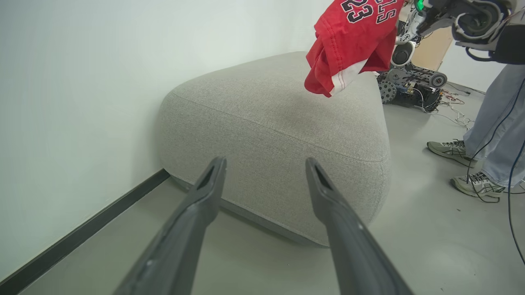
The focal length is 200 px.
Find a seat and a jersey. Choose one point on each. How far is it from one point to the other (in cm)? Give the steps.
Seat: at (279, 114), depth: about 40.2 cm
Jersey: at (348, 44), depth: about 25.1 cm
Gap in the image plane: about 9.9 cm
Depth gap = 40.2 - 25.1 = 15.1 cm
Total distance = sqrt(gap in the image plane^2 + depth gap^2) = sqrt(9.9^2 + 15.1^2) = 18.1 cm
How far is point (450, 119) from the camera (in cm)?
186.0
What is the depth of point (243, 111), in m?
0.407
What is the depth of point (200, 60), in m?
0.570
